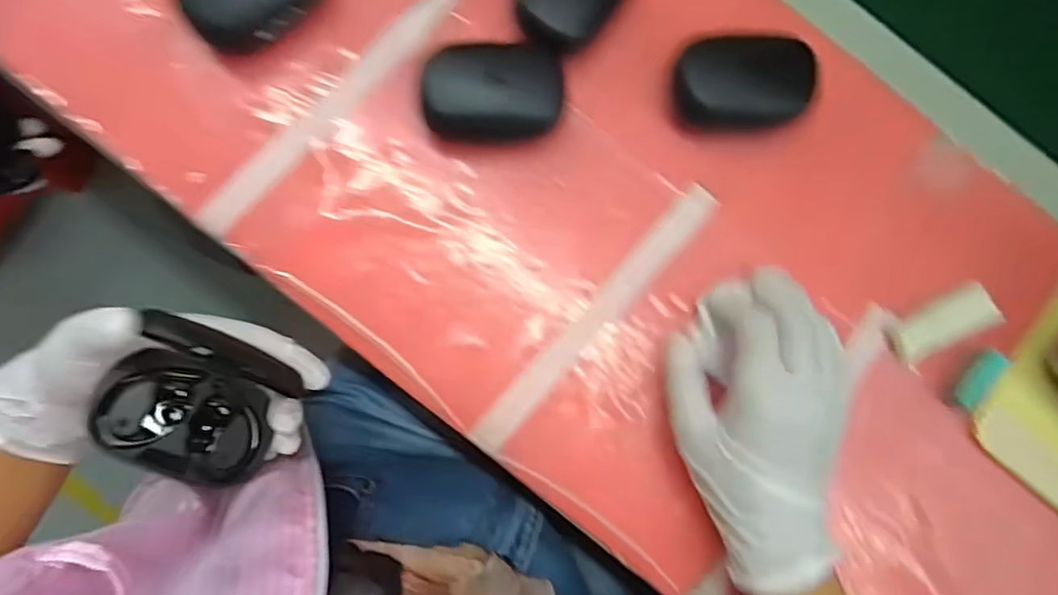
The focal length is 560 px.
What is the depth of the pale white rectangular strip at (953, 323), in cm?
34.3
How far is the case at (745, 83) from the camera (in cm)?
33.5
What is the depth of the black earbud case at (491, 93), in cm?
32.5
